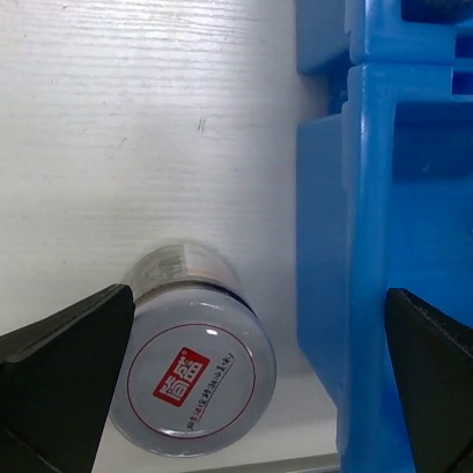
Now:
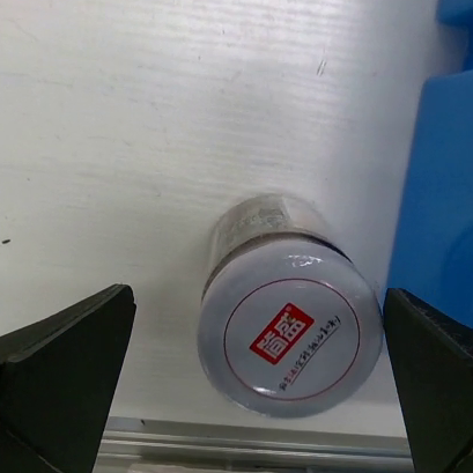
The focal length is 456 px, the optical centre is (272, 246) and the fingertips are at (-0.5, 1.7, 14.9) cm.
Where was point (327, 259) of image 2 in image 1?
[217, 302]
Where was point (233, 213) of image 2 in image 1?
[137, 268]
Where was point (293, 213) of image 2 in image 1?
[190, 261]
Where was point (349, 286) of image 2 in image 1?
[240, 325]
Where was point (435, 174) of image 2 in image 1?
[314, 209]
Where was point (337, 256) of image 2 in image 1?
[227, 298]
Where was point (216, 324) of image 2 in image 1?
[122, 376]
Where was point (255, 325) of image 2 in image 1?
[155, 372]
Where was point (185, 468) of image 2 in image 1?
out of view
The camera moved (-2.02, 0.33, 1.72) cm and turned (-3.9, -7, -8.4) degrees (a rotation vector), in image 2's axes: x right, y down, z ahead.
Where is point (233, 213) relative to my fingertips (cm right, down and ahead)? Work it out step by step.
In image 1: (137, 268)
Lens distortion: small
With the camera's turn undone = (137, 268) rotated by (3.9, 7, 8.4) degrees = (196, 221)
Shift in x = 196 - 233 = -37 px
Pixels from centre = 196 - 272 = -76 px
Depth = (focal length * move right - pixels from centre * move ahead) / shift = (456 * (-2.02) - (-76) * 1.72) / (-37) = (-921.12 - (-130.72)) / (-37) = -790.4 / (-37) = 21.4 cm
Right of the camera = (x - centre x) * depth / focal length = (233 - 272) * 21.4 / 456 = -1.8 cm
Down from the camera = (y - centre y) * depth / focal length = (213 - 246) * 21.4 / 456 = -1.5 cm
Offset = (right, down, depth) - fingertips = (-1.8, -1.5, 21.4) - (-0.5, 1.7, 14.9) = (-1.3, -3.2, 6.5) cm
Between the fingers? no
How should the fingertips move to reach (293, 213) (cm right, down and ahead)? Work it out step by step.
In image 1: (190, 261)
Lens distortion: small
With the camera's turn undone = (190, 261) rotated by (3.9, 7, 8.4) degrees = (247, 222)
Shift in x = 247 - 293 = -46 px
Pixels from centre = 247 - 272 = -25 px
Depth = (focal length * move right - pixels from centre * move ahead) / shift = (456 * (-2.02) - (-25) * 1.72) / (-46) = (-921.12 - (-43)) / (-46) = -878.12 / (-46) = 19.1 cm
Right of the camera = (x - centre x) * depth / focal length = (293 - 272) * 19.1 / 456 = 0.9 cm
Down from the camera = (y - centre y) * depth / focal length = (213 - 246) * 19.1 / 456 = -1.4 cm
Offset = (right, down, depth) - fingertips = (0.9, -1.4, 19.1) - (-0.5, 1.7, 14.9) = (1.4, -3.1, 4.2) cm
Between the fingers? no
